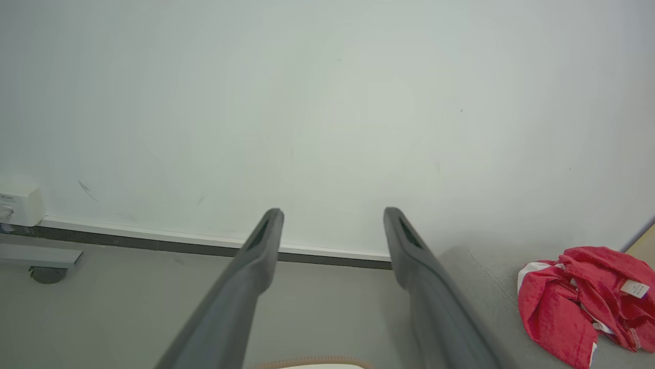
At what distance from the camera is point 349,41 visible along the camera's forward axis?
522 mm

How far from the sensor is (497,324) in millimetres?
470

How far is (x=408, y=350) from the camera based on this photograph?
68.0cm

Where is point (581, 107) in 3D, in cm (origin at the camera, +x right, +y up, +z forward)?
(76.3, 26.7, 71.4)

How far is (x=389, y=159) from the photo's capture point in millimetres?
693

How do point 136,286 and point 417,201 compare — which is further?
point 417,201

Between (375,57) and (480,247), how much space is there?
0.515 meters

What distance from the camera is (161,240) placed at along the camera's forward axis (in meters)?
0.672

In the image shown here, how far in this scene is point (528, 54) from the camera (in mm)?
603

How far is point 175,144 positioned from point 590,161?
131.1cm

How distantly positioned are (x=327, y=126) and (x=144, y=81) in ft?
1.294

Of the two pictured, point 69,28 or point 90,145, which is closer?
point 69,28

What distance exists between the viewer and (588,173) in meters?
0.870

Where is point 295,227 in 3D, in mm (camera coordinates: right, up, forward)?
(-101, -96, 755)

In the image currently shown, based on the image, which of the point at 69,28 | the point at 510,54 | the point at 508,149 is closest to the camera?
the point at 69,28

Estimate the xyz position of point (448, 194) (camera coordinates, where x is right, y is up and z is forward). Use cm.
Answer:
(38.7, 0.5, 80.3)

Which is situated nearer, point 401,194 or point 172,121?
point 172,121

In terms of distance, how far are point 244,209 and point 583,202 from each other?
128.0 centimetres

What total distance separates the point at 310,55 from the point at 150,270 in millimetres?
668

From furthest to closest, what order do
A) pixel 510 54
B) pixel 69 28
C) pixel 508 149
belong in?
pixel 508 149 → pixel 510 54 → pixel 69 28

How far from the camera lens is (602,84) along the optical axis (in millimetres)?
682

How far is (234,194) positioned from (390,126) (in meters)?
0.444

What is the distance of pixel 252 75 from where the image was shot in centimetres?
52.2
